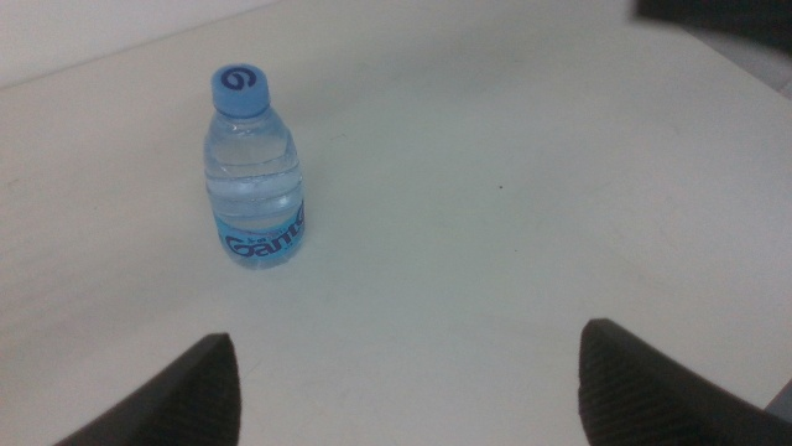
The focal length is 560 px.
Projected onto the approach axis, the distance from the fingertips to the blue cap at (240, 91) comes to 21.6 centimeters.
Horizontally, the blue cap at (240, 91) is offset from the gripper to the left.
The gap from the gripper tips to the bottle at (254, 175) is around 24.6 centimeters.
